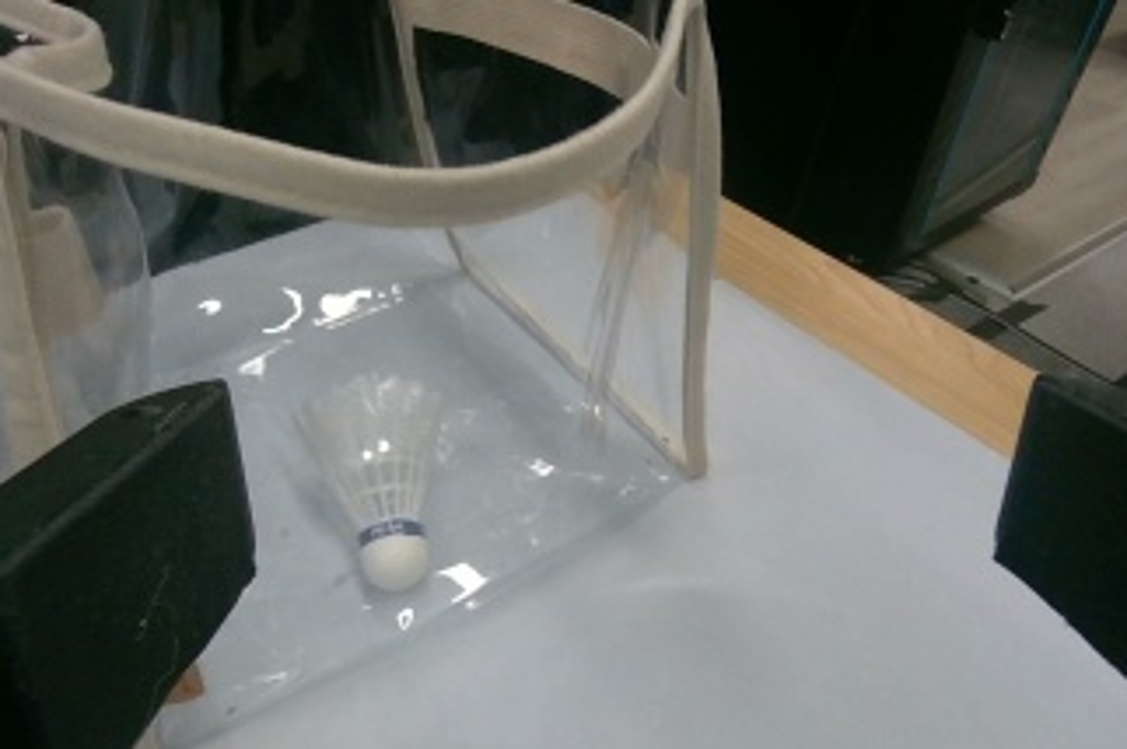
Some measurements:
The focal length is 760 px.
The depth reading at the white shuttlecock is 35.9 cm.
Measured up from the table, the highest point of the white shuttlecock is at 2.3 cm.
